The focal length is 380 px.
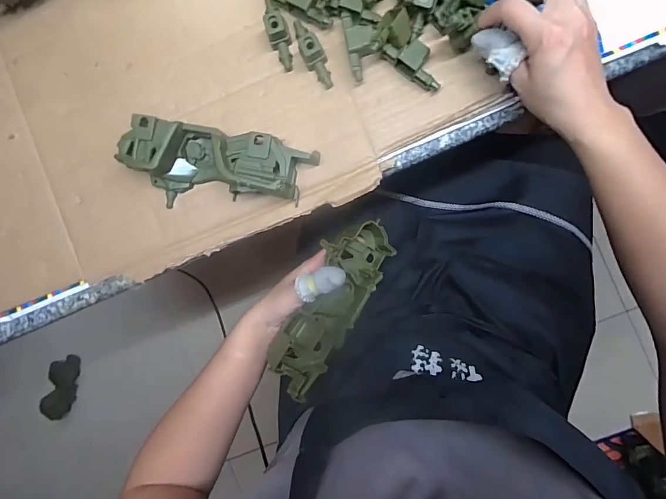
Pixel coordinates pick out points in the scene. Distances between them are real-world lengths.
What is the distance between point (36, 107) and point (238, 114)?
0.22 metres

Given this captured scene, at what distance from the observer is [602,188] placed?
0.31 meters

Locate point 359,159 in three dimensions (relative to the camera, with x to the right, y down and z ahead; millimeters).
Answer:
(25, -85, 360)

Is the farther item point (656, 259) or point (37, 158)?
point (37, 158)

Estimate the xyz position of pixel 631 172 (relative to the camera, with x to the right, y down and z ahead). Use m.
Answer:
(0.229, -0.059, 0.290)

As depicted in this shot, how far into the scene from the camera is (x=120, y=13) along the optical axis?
37.9 cm

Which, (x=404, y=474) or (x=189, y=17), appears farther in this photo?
(x=189, y=17)

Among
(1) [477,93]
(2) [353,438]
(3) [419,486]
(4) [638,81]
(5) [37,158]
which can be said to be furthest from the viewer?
(4) [638,81]

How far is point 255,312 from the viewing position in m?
0.39

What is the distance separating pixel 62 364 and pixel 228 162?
120.7cm

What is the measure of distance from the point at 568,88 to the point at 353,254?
0.781 feet

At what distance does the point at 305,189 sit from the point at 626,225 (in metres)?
0.27

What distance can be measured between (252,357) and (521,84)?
1.148 feet

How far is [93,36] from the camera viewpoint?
15.09 inches

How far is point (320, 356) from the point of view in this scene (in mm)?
400

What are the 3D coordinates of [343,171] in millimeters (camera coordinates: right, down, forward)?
(10, -75, 361)

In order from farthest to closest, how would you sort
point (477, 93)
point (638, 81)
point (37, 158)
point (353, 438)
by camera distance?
point (638, 81) → point (37, 158) → point (477, 93) → point (353, 438)

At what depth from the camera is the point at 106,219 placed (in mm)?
387

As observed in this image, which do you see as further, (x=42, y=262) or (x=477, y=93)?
(x=42, y=262)

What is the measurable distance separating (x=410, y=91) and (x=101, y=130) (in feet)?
1.01

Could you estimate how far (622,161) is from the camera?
291 mm

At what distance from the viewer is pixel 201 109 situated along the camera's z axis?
1.225 ft

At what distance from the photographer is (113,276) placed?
1.283 ft
